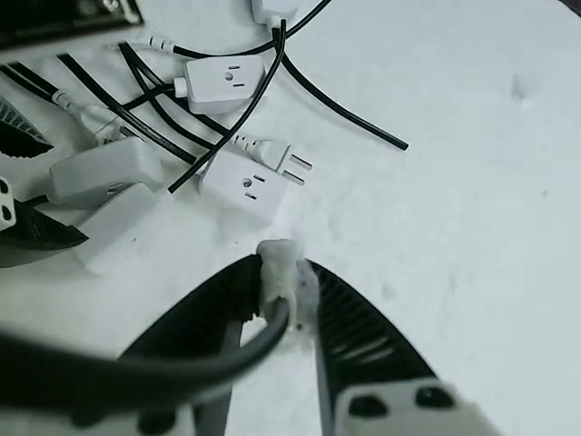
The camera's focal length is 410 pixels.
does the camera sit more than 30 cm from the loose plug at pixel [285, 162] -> No.
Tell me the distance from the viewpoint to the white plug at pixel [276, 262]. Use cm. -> 12.9 cm.
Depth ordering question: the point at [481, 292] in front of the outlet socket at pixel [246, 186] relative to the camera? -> No.
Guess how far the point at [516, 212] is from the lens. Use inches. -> 12.1 in.
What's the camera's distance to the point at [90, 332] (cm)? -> 21.3 cm.
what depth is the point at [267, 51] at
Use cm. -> 27.9 cm.
